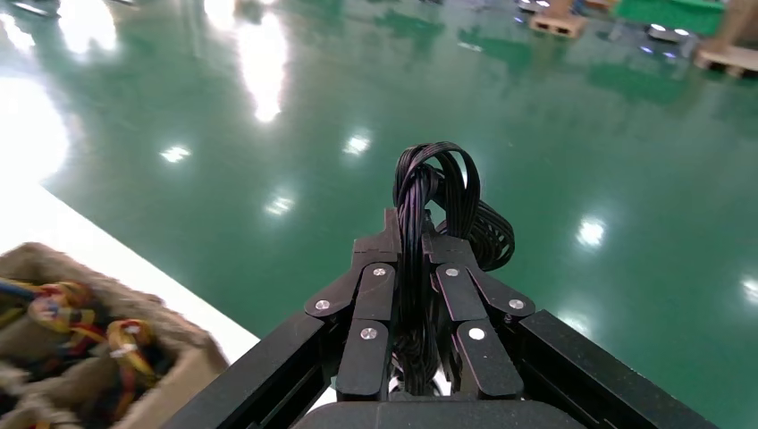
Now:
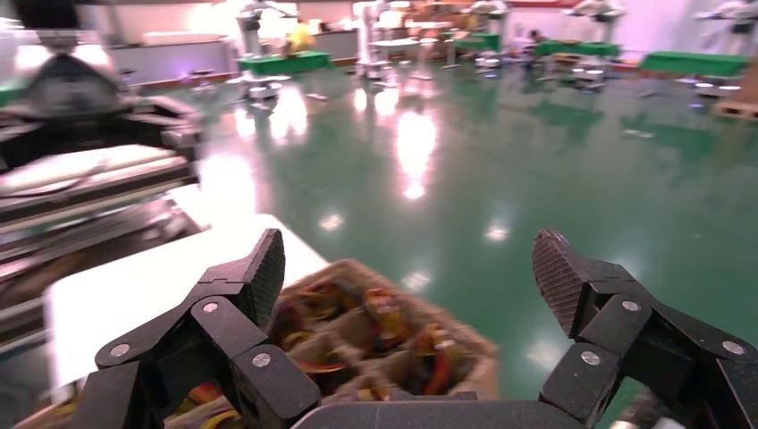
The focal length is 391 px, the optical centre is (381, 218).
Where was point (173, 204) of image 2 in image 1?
out of view
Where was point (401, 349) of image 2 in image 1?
[92, 356]
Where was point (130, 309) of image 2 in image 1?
out of view
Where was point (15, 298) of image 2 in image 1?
out of view
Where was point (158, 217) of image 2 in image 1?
out of view
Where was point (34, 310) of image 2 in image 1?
out of view
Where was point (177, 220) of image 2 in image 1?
out of view
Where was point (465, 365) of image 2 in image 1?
[169, 362]
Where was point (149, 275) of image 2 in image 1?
out of view
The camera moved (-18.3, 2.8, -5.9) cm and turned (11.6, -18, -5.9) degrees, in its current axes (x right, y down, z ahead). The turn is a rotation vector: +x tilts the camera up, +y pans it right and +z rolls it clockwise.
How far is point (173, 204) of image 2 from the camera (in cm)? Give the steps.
Same point in image 1: out of view, so can't triangulate
Estimated depth ≈ 179.4 cm
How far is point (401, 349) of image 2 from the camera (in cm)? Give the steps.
Same point in image 1: (92, 356)
Lens distortion: small
Corrected for the turn = (92, 356) rotated by (-11.6, 18, 5.9) degrees = (221, 398)
Disparity in x = 221 − 401 = -180 px
Pixels from centre = 221 − 381 = -160 px
Depth = (focal length × move right − pixels from centre × move ahead) ÷ disparity = (391 × (-18.3) − (-160) × (-5.9)) ÷ (-180) = (-7155.3 − 944) ÷ (-180) = -8099.3 ÷ (-180) = 45.0 cm
